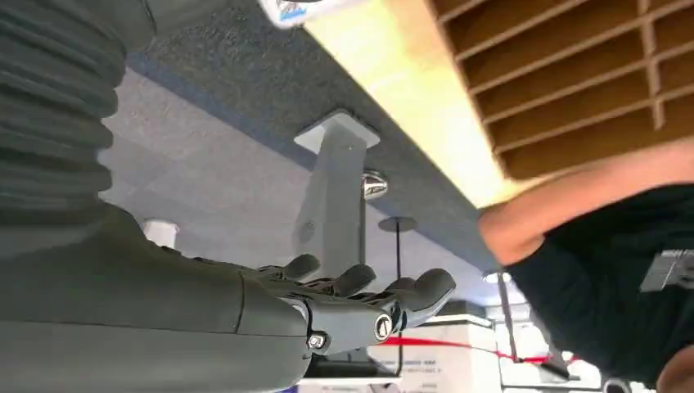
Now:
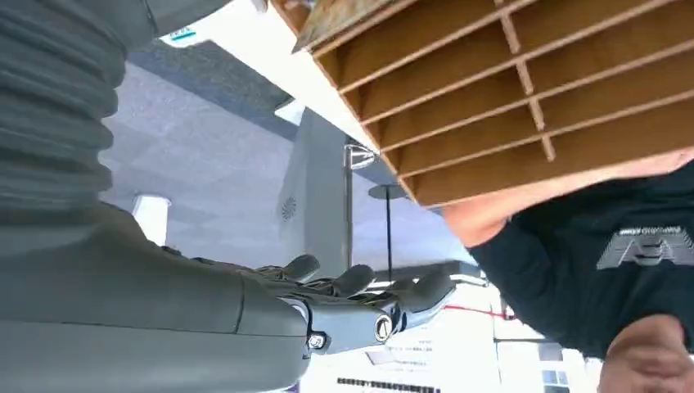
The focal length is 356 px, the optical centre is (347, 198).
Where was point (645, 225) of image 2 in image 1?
[687, 247]
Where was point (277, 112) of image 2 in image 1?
[296, 139]
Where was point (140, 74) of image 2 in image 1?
[168, 98]
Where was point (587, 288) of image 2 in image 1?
[631, 310]
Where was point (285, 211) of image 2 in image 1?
[302, 236]
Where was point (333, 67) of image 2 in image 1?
[448, 36]
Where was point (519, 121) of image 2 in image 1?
[629, 89]
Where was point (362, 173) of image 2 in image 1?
[375, 204]
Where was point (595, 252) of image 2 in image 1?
[638, 274]
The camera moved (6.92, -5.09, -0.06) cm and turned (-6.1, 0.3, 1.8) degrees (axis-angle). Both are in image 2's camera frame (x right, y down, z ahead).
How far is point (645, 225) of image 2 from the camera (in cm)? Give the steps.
Same point in image 1: (687, 247)
Lens distortion: small
Without the rotation = (687, 247) rotated by (6.1, -0.3, -1.8) degrees = (682, 198)
Parallax in x = 682 - 645 = 37 px
Pixels from centre = 682 - 347 = 335 px
Depth = (focal length * move right - pixels from centre * move ahead) / parallax = (356 * 6.92 - 335 * (-0.06)) / 37 = (2463.52 - (-20.1)) / 37 = 2483.62 / 37 = 67.1 cm
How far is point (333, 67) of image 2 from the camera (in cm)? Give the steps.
Same point in image 1: (448, 36)
Lens distortion: small
Without the rotation = (448, 36) rotated by (6.1, -0.3, -1.8) degrees = (446, -15)
Parallax in x = 446 - 333 = 113 px
Pixels from centre = 446 - 347 = 99 px
Depth = (focal length * move right - pixels from centre * move ahead) / parallax = (356 * 6.92 - 99 * (-0.06)) / 113 = (2463.52 - (-5.94)) / 113 = 2469.46 / 113 = 21.9 cm
